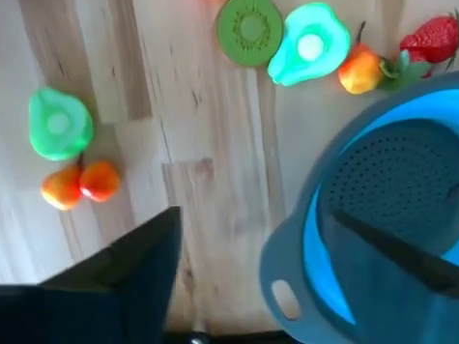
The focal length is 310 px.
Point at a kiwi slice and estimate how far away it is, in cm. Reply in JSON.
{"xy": [249, 31], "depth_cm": 21.1}
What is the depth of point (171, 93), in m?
0.254
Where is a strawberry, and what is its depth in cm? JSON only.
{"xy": [436, 37], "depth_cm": 22.0}
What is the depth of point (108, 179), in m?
0.253
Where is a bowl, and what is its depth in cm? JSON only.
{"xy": [415, 180], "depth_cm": 26.4}
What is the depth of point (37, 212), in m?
0.279
